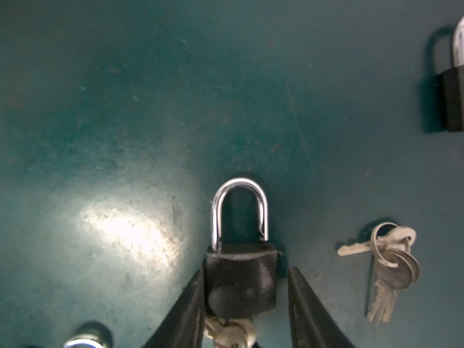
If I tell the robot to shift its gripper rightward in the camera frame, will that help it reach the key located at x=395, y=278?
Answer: yes
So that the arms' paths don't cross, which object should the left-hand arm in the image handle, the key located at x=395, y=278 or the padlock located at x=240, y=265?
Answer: the padlock
